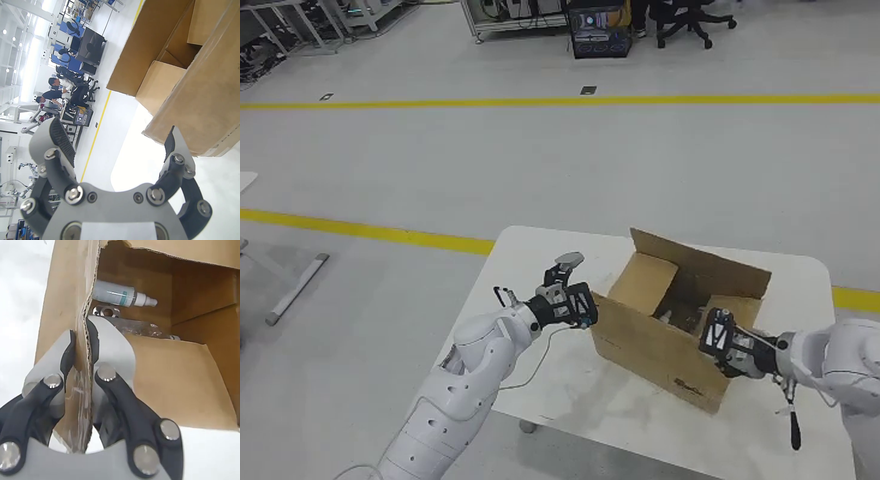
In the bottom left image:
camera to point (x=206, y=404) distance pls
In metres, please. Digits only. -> 0.246
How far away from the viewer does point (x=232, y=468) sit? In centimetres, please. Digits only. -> 42.6
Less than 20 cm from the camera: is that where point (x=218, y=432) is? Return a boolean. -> false
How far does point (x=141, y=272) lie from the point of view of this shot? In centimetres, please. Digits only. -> 37.1
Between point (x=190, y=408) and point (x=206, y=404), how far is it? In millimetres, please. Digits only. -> 23
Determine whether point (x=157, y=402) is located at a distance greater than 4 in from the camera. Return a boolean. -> true
